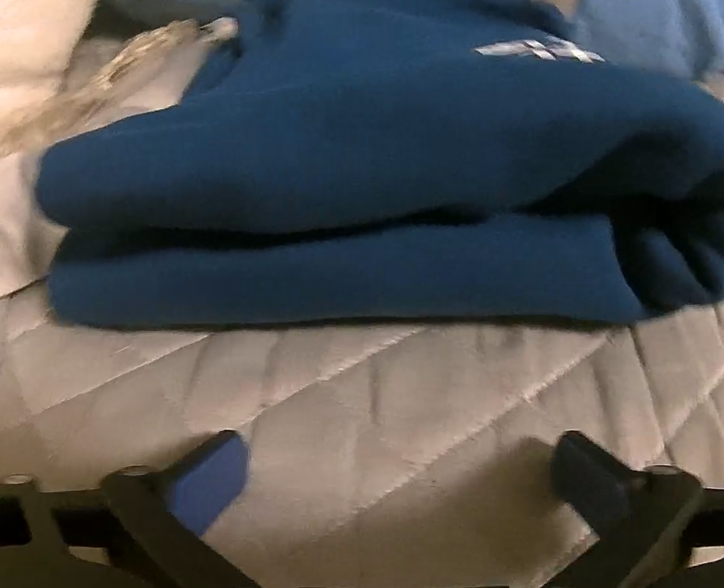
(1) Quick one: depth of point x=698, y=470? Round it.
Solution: 5in
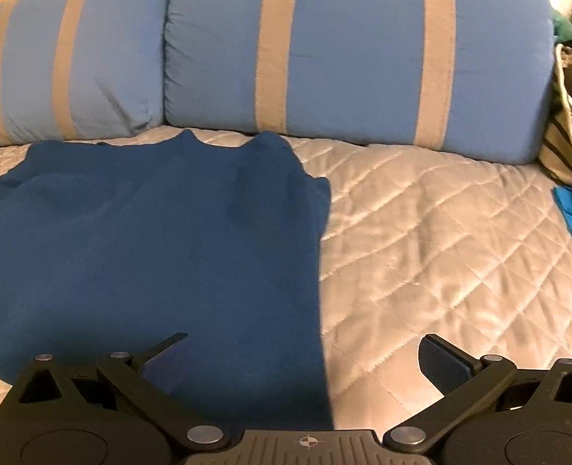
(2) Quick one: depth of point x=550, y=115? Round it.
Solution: 15in
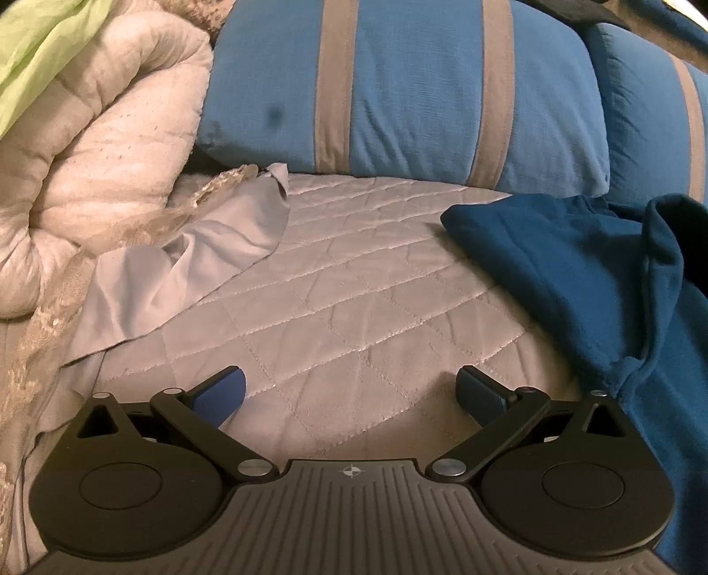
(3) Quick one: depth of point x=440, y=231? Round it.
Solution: 12in
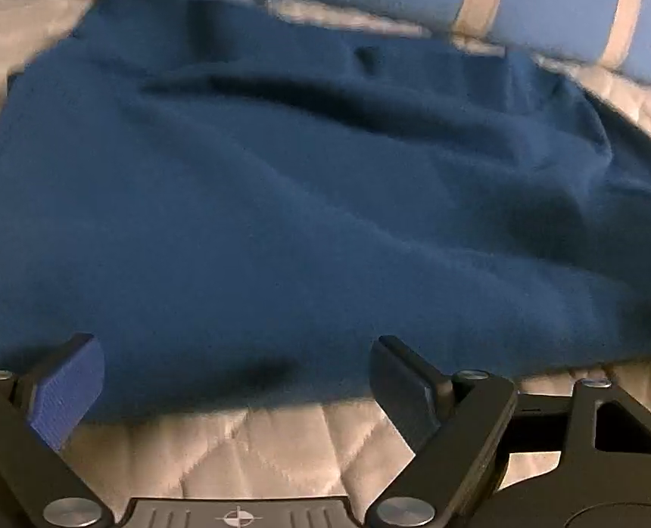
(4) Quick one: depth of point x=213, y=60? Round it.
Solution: 13in
